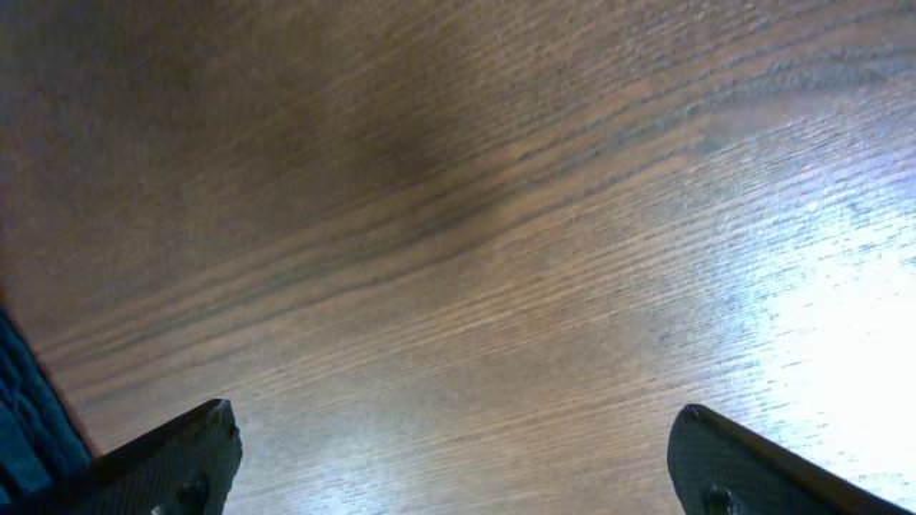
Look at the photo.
- on the wrist cam picture how far up or down is the navy garment at (43, 448) from where the fingers aim
Give it in mm.
= down by 124
- Along the gripper's pointing direction, would the navy garment at (43, 448) lie beyond a 43 mm advance? Return a boolean.
= True
- Is the gripper currently to the right of the navy garment at (43, 448), so that it must move left? Return a boolean.
= True
